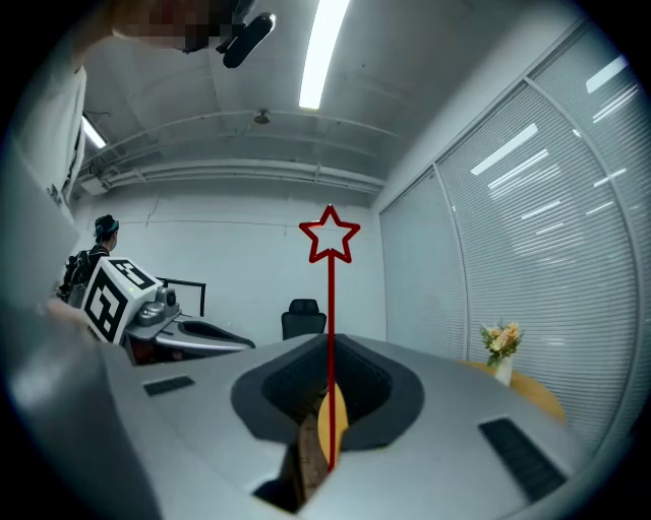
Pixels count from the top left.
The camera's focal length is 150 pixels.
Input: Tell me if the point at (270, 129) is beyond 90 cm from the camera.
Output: Yes.
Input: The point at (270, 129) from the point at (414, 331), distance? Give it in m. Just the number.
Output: 3.340
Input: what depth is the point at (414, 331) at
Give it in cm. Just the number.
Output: 135.1
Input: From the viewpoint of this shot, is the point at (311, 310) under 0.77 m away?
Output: No.
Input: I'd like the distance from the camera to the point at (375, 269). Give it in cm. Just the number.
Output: 223.3
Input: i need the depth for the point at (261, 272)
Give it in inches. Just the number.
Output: 76.9
